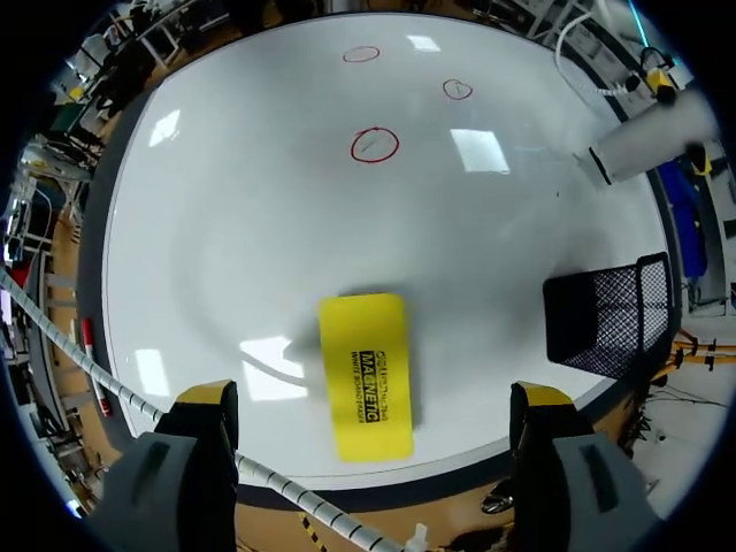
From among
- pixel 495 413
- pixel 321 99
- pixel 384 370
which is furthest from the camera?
pixel 321 99

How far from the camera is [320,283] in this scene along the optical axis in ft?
0.53

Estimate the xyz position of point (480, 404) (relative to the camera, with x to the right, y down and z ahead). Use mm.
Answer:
(81, 94, 156)

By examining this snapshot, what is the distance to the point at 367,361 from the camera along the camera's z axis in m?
0.13

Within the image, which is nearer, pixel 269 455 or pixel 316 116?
pixel 269 455

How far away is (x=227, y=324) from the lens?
157mm

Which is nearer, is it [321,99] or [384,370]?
[384,370]

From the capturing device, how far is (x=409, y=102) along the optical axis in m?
0.18

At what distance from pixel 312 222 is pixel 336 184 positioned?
34 mm

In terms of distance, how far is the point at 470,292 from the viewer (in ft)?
0.54

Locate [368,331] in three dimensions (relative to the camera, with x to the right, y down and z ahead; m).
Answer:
(-0.003, 0.028, 0.133)

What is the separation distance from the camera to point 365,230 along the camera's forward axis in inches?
6.53

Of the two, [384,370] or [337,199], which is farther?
[337,199]

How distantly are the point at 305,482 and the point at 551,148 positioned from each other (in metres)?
0.40

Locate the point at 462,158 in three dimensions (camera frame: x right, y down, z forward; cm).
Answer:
(7.4, -10.3, 17.4)

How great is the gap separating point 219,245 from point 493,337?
8.75 inches

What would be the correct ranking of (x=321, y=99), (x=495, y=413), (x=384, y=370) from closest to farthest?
(x=384, y=370)
(x=495, y=413)
(x=321, y=99)

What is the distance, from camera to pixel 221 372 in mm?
153

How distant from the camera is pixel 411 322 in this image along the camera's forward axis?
6.33 inches

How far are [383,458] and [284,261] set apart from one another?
0.490 feet

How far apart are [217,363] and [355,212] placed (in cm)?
15.8

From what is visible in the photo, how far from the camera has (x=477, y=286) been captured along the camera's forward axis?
0.16 metres

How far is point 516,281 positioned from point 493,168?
0.10 metres
